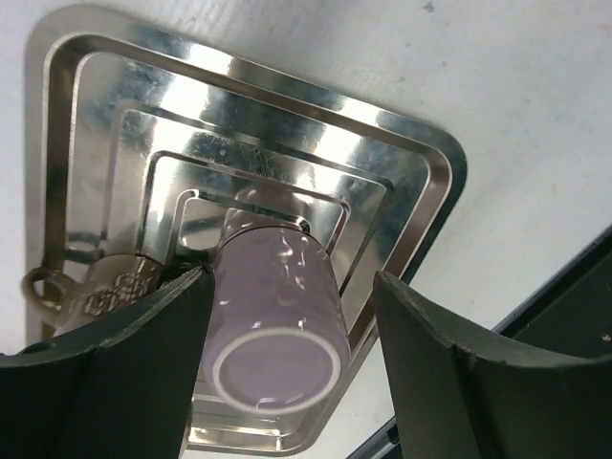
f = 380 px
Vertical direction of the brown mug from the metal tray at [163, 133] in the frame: down
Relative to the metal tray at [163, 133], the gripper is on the right.
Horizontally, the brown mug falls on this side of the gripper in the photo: left
